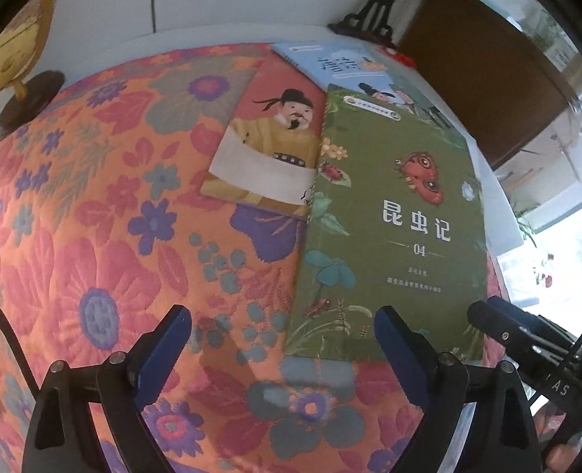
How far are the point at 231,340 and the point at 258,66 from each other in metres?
0.259

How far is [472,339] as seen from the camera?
0.461 feet

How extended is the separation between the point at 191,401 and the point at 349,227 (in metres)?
0.143

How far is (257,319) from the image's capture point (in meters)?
0.129

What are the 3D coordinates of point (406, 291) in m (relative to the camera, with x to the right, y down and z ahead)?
(0.077, 0.036, 0.146)

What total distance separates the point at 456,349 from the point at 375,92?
25.6 centimetres

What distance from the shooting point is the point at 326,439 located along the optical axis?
0.109 meters

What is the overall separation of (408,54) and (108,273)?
2.140 ft

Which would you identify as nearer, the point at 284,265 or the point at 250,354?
the point at 250,354

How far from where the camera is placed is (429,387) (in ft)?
0.187

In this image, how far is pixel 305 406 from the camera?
0.116 meters

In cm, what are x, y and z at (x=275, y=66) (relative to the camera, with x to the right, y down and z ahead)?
(-1.5, -18.4, 21.5)

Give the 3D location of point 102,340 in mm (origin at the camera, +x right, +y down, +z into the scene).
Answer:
(-109, 60, 99)

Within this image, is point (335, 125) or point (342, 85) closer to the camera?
point (335, 125)

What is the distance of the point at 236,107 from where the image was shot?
0.178m

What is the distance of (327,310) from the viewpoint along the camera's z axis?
5.34 inches

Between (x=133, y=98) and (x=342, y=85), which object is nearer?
(x=133, y=98)

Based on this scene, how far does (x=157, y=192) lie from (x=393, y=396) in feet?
0.690

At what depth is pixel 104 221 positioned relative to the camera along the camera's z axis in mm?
123

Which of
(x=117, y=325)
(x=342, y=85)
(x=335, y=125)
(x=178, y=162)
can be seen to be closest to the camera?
(x=117, y=325)

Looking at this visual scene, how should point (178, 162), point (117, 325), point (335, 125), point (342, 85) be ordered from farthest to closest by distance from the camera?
point (342, 85), point (335, 125), point (178, 162), point (117, 325)

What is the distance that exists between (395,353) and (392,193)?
117 mm

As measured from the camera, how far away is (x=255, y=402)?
111 millimetres
